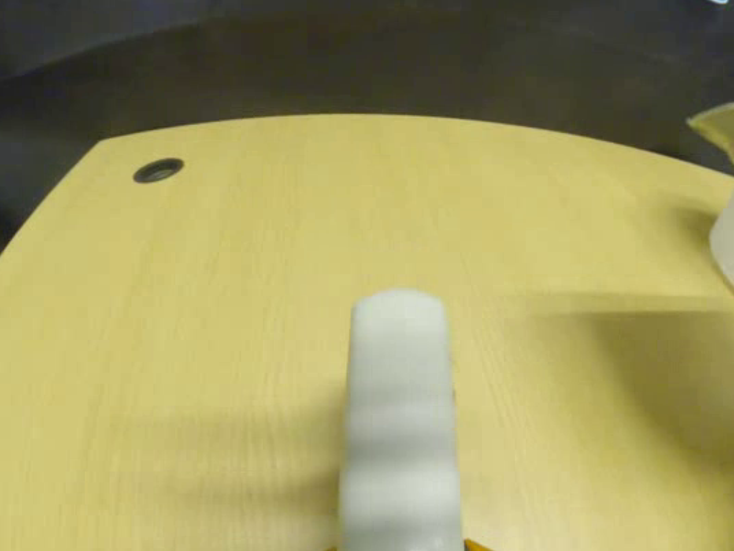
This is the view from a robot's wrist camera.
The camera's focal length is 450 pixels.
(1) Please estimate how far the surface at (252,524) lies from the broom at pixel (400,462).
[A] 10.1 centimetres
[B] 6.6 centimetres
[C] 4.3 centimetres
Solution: A
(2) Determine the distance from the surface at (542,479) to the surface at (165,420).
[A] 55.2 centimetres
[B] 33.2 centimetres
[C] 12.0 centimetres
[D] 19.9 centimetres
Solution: D
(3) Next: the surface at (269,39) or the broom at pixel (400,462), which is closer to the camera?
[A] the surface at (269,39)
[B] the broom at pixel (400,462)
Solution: B
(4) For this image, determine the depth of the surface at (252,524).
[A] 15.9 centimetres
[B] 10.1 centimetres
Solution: A
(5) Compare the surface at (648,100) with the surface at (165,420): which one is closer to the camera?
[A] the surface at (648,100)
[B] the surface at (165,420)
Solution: B
